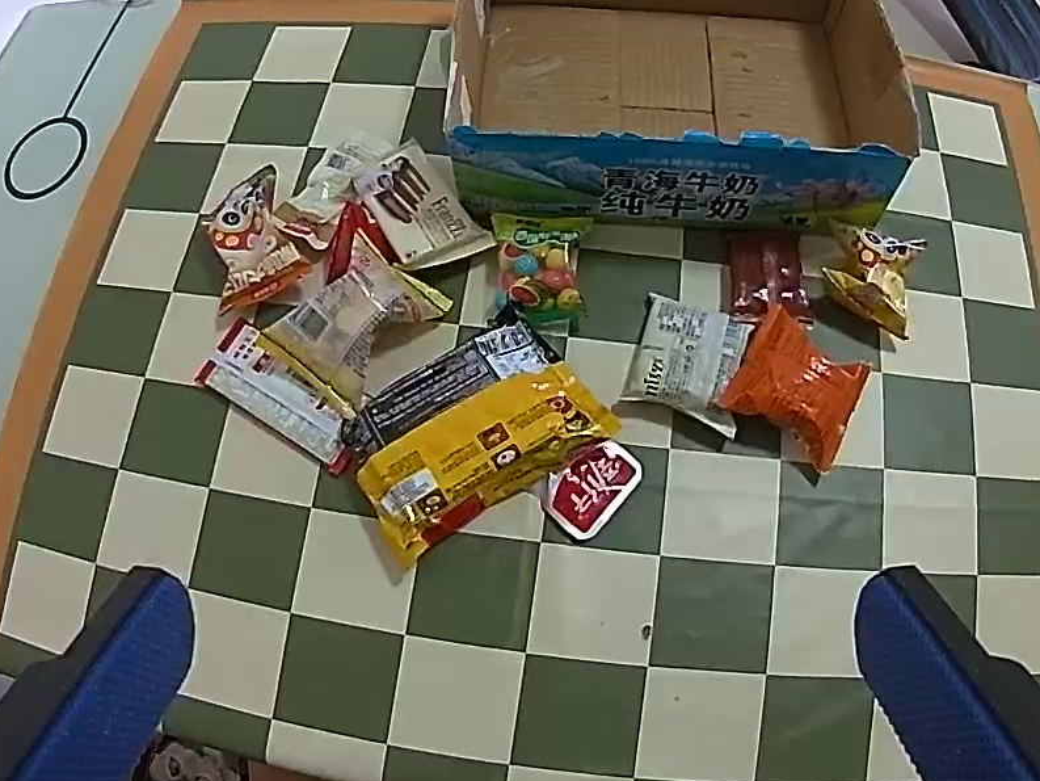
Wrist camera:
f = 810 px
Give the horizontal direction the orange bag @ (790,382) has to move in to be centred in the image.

Left.

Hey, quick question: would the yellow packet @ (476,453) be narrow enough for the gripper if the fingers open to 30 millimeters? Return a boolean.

False

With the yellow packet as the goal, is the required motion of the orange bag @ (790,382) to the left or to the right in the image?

Left.

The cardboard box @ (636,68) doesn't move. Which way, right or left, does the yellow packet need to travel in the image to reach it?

Right.

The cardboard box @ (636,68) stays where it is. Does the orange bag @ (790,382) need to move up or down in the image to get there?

Up.

